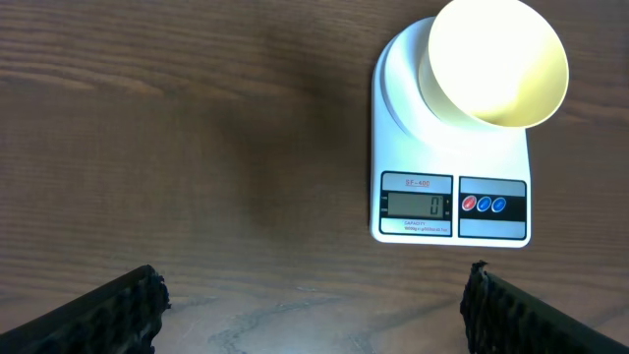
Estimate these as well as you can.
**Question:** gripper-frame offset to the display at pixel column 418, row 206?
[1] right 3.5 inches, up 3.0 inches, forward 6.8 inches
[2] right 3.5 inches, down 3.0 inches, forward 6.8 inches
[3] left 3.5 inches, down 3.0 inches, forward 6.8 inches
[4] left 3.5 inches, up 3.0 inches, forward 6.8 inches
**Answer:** [2]

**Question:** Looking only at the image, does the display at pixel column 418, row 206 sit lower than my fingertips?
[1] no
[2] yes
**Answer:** [1]

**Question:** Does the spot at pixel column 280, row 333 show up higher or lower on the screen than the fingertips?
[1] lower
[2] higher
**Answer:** [1]

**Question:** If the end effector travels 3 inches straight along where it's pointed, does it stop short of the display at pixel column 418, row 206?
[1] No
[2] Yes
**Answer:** [2]

